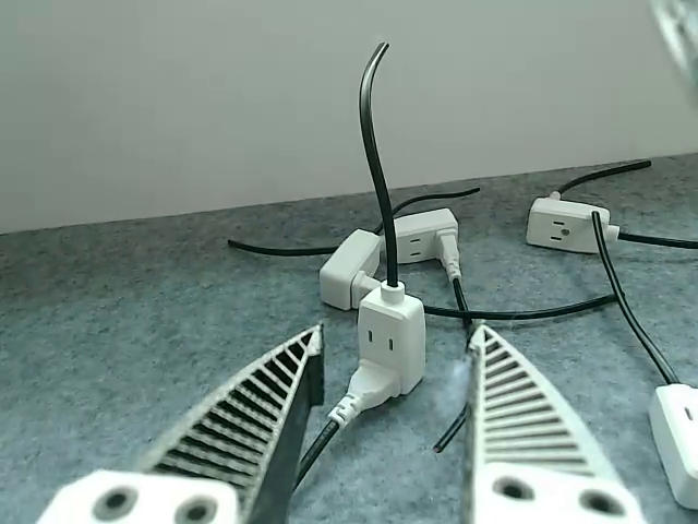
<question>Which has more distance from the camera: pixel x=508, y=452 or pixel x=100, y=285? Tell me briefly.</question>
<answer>Pixel x=100, y=285 is deeper.</answer>
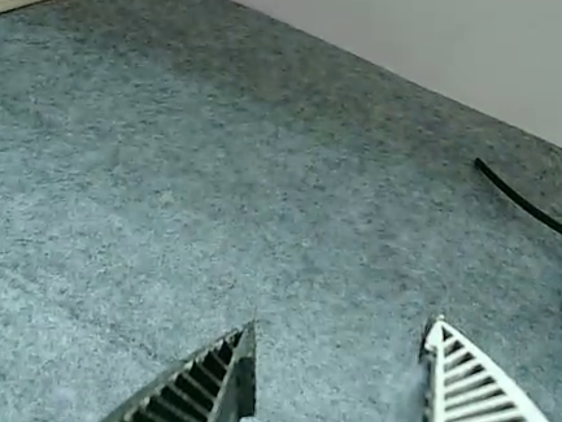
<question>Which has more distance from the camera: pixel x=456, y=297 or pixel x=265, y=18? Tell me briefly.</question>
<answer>Pixel x=265, y=18 is deeper.</answer>
